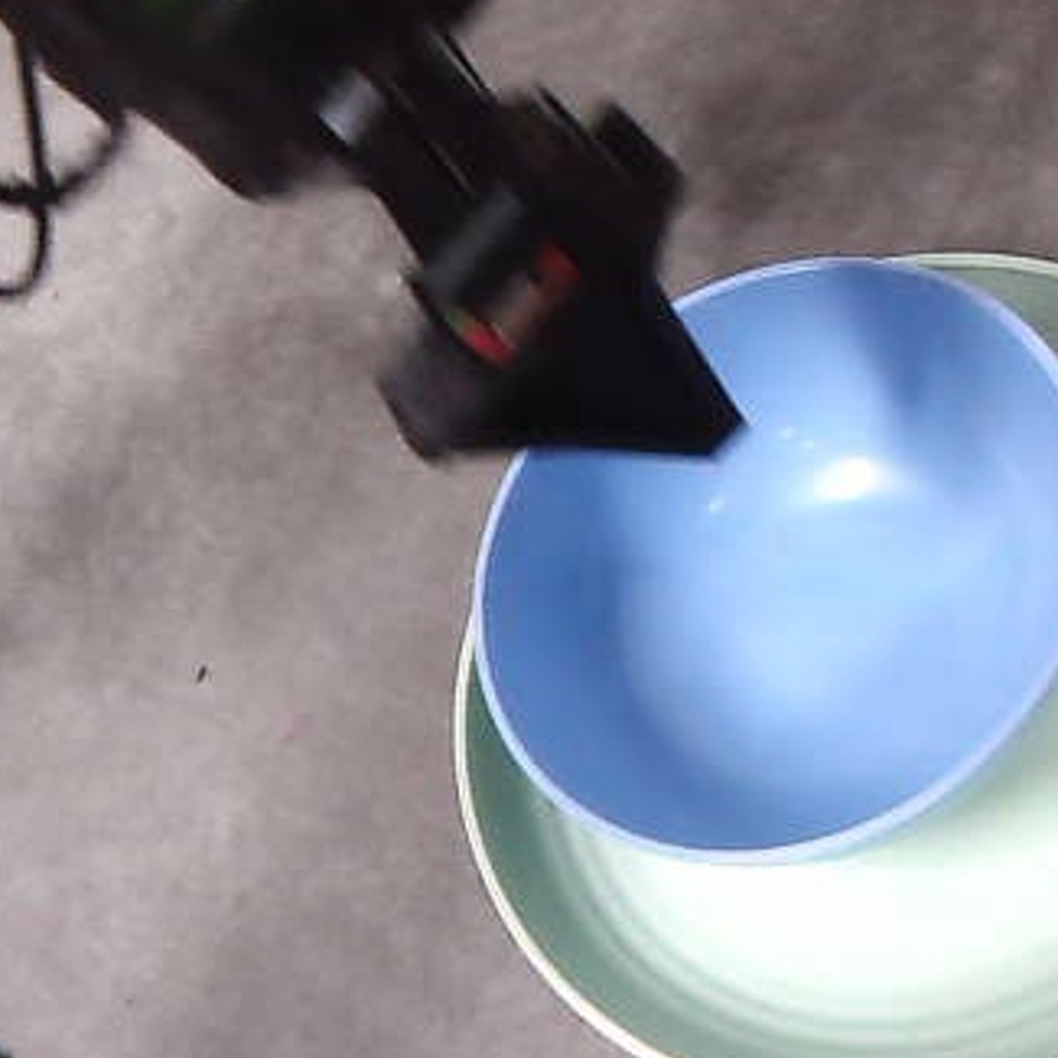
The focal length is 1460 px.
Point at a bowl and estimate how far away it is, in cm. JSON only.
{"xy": [789, 561], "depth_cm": 35.9}
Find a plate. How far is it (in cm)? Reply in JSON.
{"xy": [1046, 903], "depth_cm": 31.2}
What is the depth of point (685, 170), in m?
0.421
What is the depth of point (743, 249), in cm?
40.3
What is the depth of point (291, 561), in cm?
44.2
